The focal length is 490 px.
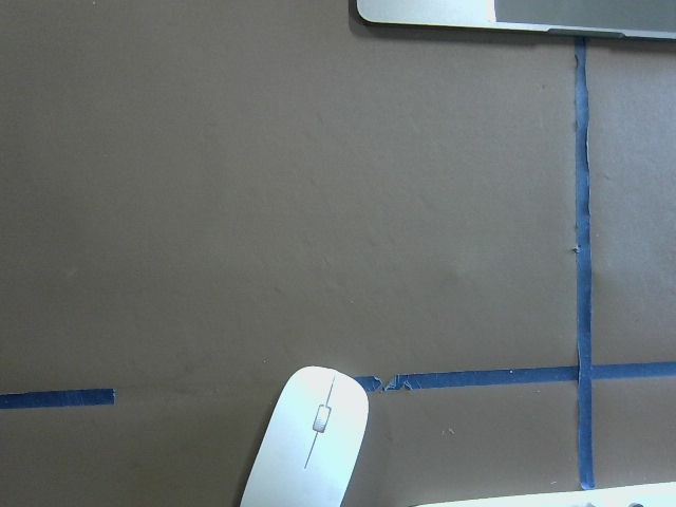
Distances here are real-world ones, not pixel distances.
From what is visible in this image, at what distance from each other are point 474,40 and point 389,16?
5.9 cm

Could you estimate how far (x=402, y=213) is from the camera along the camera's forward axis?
31.8 centimetres

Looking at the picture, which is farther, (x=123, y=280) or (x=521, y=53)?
(x=521, y=53)

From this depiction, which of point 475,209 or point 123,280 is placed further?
point 475,209

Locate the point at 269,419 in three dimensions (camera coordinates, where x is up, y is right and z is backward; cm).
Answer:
(-10.3, -4.3, -31.0)

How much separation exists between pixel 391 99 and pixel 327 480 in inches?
9.35

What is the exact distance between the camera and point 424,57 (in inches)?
12.56

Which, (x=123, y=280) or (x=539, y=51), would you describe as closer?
(x=123, y=280)

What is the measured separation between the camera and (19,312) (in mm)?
296

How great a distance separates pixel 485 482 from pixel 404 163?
8.51 inches

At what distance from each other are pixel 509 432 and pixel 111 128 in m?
0.320

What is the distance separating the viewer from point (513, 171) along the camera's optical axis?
32.5 cm

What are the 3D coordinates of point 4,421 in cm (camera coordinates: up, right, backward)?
(-10.0, -20.1, -29.4)

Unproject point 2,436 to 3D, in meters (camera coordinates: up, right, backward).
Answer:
(-0.109, -0.202, -0.294)

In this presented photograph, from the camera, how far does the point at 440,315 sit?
321 mm

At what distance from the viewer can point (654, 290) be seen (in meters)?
0.334

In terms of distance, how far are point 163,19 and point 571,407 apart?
1.193 ft

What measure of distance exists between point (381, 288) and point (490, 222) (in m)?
0.084

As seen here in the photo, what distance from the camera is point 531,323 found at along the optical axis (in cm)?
32.6

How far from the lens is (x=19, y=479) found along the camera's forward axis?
0.967 ft

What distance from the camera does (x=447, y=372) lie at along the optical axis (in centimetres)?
32.1
